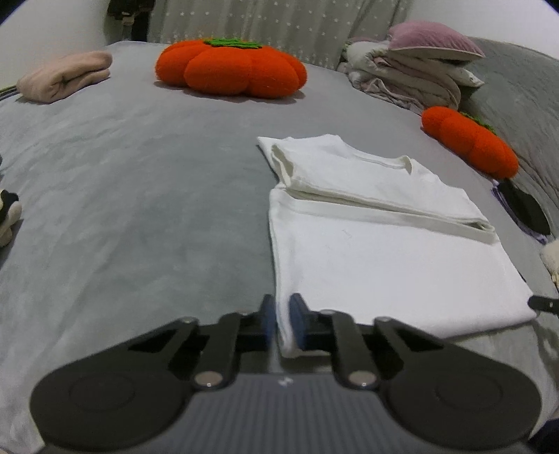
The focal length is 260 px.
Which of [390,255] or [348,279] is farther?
[390,255]

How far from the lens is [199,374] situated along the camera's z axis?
6.1 centimetres

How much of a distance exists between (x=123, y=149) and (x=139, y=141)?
2.8 centimetres

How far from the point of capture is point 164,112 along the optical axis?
0.36 metres

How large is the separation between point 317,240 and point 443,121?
714 mm

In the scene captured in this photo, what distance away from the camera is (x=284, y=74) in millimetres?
482

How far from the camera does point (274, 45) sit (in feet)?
6.24

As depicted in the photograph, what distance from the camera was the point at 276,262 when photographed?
192 mm

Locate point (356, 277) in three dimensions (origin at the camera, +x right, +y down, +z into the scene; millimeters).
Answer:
(56, 29, 198)

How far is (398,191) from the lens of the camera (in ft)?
1.05

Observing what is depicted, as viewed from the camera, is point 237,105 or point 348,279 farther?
point 237,105

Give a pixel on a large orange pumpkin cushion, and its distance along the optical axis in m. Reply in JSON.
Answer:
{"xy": [231, 68], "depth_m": 0.425}

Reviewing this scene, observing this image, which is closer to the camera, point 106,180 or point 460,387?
point 460,387

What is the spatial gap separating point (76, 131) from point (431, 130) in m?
0.91

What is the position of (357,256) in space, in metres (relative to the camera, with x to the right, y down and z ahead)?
(0.062, 0.013, 0.221)

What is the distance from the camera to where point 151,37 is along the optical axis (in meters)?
1.67

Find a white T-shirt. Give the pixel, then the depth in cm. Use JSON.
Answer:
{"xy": [384, 251], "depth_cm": 23.5}

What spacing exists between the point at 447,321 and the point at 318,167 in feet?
0.70

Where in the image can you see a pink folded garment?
[65,77]

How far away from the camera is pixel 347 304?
17.8cm
